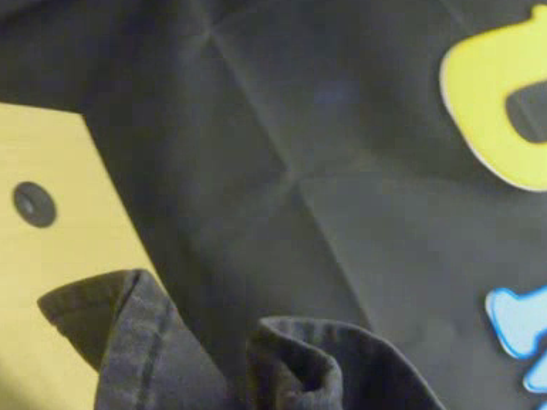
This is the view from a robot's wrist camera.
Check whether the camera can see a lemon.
no
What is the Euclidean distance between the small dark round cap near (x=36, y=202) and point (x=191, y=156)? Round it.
14 inches
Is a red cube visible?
no
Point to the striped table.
not in frame
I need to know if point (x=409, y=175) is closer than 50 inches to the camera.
yes
